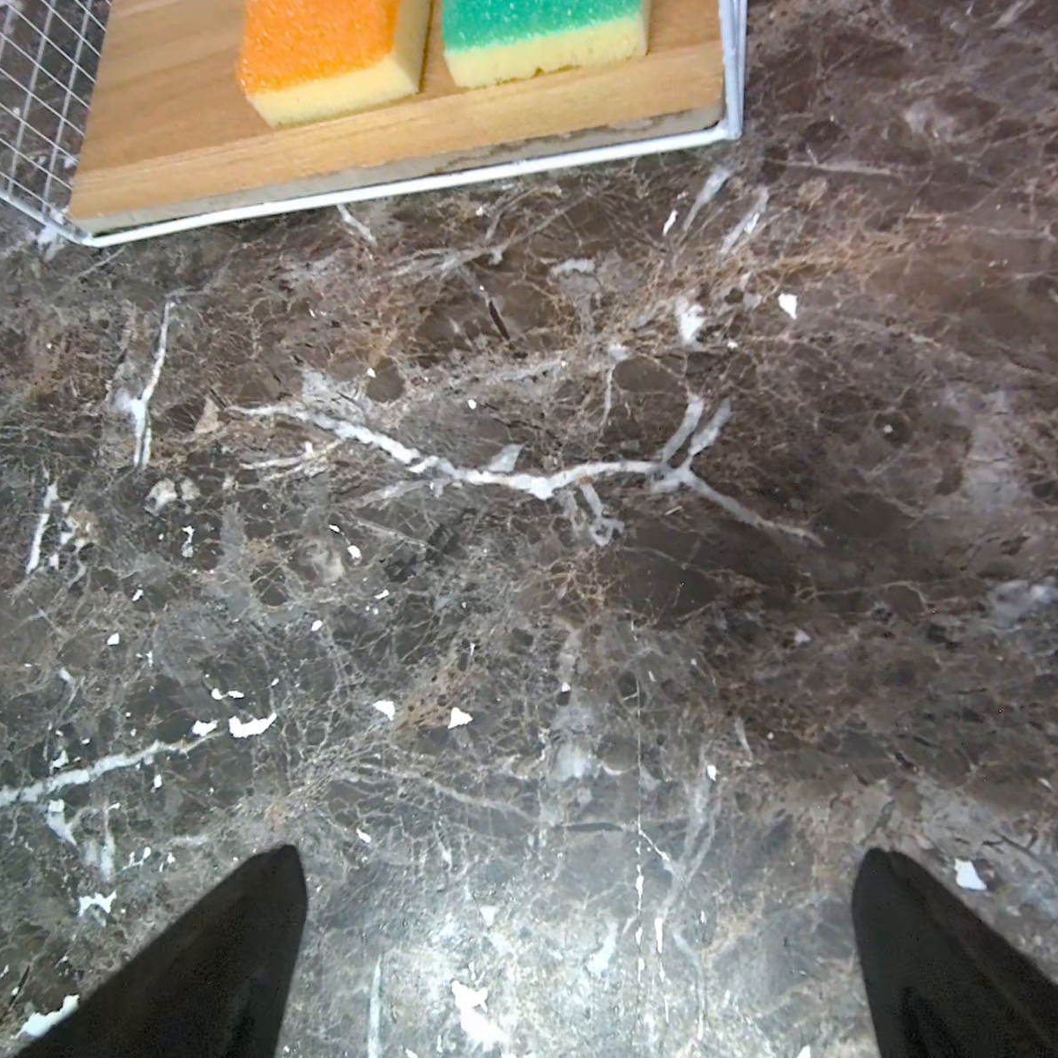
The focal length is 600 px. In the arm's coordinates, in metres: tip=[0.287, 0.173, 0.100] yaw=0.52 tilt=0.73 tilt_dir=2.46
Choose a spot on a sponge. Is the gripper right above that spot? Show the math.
Sponge: at (331, 56)
Going straight down, the gripper lands at: (660, 789)
Error right in the image ≈ -0.103 m
Error up in the image ≈ 0.234 m
Image right, in the arm's axes = (cos(yaw), sin(yaw)) = (cos(0.52), sin(0.52)) = (0.868, 0.497)
Image up, in the arm's axes = (-sin(yaw), cos(yaw)) = (-0.497, 0.868)
Move = error right * image right + error up * image up = -0.103 * (0.868, 0.497) + 0.234 * (-0.497, 0.868) = (-0.206, 0.152) m
Goal = tip + move = (0.287, 0.173) + (-0.206, 0.152) = (0.081, 0.325) m
Distance to move = sqrt((-0.206)^2 + 0.152^2) = 0.256 m
Lined up (within 0.02 m)? 0.256 >= 0.02, so no
